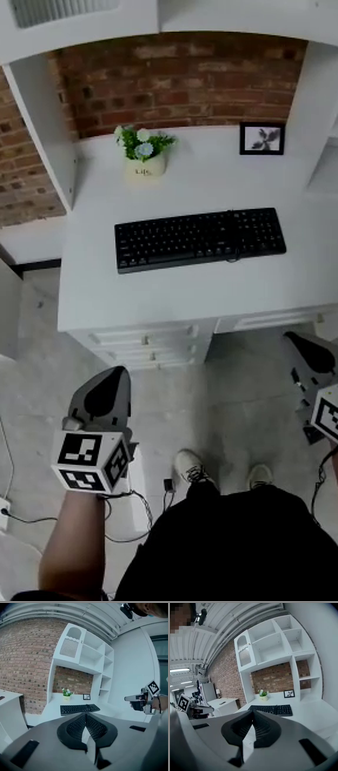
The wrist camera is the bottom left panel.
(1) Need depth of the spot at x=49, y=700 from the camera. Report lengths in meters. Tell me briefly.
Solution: The distance between the lens and the spot at x=49, y=700 is 0.567 m.
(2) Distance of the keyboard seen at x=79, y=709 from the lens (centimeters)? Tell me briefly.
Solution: From where the picture was taken, the keyboard seen at x=79, y=709 is about 46.6 cm away.
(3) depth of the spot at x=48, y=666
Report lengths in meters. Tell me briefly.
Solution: In this image, the depth of the spot at x=48, y=666 is roughly 0.659 m.
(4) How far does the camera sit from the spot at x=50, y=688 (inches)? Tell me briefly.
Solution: The spot at x=50, y=688 lies at roughly 22.2 in from the camera.
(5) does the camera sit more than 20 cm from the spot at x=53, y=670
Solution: Yes
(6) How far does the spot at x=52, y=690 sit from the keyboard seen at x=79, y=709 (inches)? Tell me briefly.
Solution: The keyboard seen at x=79, y=709 and the spot at x=52, y=690 are 22.4 in apart.
